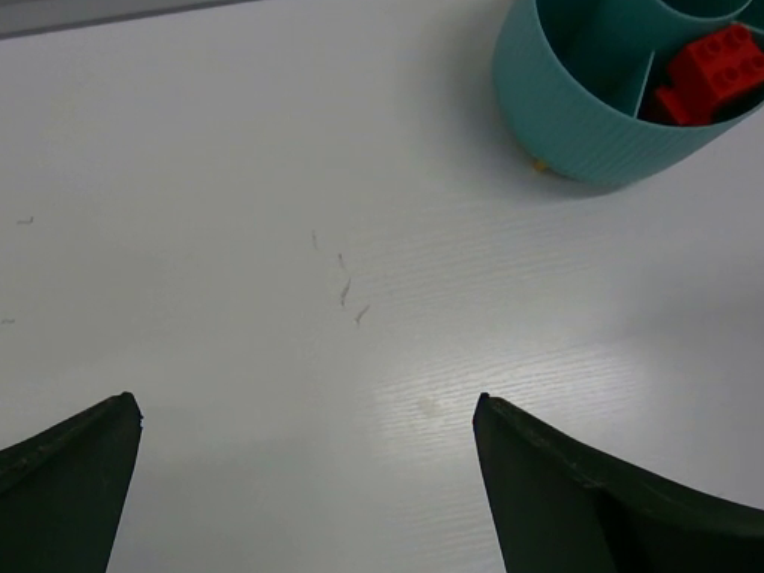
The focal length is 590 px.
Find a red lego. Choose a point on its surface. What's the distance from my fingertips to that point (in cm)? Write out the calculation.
Where the fingertips would meet: pixel (304, 409), depth ≈ 14.9 cm
Red lego: pixel (718, 67), depth ≈ 28.6 cm
Forward = object depth - fingertip depth = 28.6 - 14.9 = 13.7 cm
Right of the fingertips ≈ 19.8 cm
Down from the fingertips ≈ -15.1 cm
Straight-line distance = √(forward² + right² + down²) = √(13.7² + 19.8² + (-15.1)²) = 28.4 cm
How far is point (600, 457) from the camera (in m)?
0.099
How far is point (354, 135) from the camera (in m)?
0.389
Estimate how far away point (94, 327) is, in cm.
36.0
